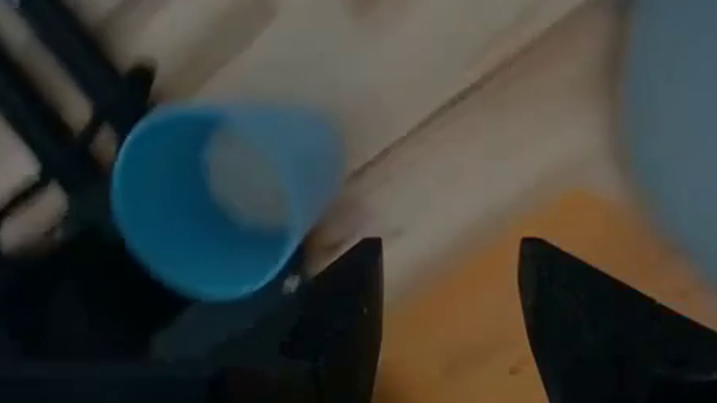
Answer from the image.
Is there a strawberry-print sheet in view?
Nope
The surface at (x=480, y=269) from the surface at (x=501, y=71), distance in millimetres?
112
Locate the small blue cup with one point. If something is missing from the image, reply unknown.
(x=220, y=197)
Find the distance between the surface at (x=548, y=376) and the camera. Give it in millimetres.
88
